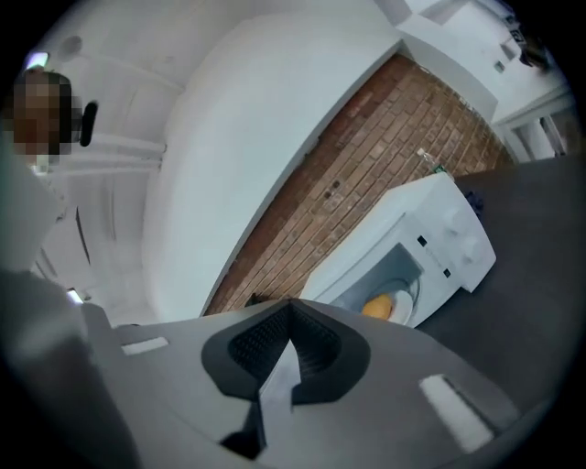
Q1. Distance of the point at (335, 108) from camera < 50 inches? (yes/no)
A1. Yes.

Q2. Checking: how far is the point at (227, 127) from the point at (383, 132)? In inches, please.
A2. 35.8 inches.

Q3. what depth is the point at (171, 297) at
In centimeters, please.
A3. 145.2 centimeters.

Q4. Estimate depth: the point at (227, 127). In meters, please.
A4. 0.703 meters.

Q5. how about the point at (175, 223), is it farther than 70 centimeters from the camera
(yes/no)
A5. Yes.

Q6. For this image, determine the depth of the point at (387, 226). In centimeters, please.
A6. 22.6 centimeters.

